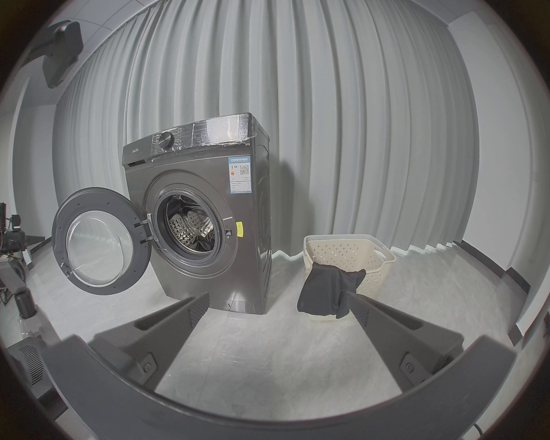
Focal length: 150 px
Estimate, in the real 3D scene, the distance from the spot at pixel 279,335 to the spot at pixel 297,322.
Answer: 4.3 inches.
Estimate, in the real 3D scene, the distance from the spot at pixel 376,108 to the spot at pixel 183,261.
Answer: 57.7 inches.
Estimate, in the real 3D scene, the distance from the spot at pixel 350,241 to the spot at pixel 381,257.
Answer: 7.1 inches.
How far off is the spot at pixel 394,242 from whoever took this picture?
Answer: 43.8 inches.
